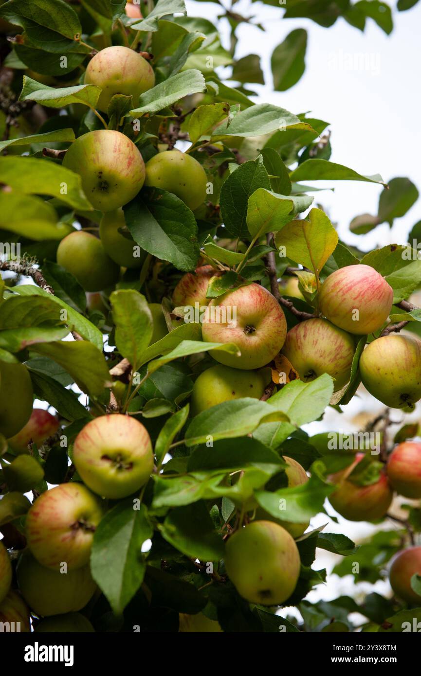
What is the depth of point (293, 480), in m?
1.228
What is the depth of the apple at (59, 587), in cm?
117.5
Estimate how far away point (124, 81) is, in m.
1.338
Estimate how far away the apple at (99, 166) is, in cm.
127.9
